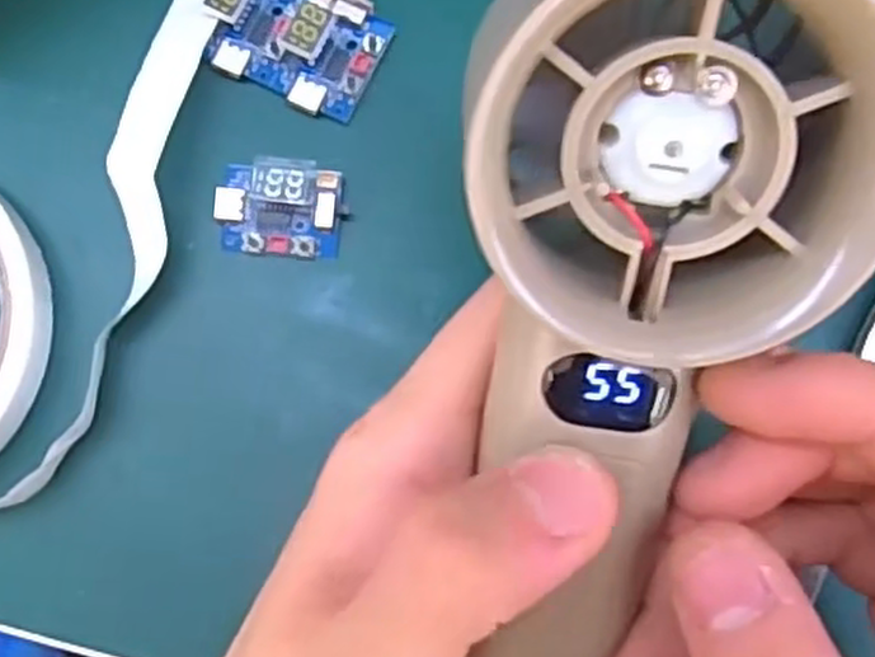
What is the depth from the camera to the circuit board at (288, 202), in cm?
23.8
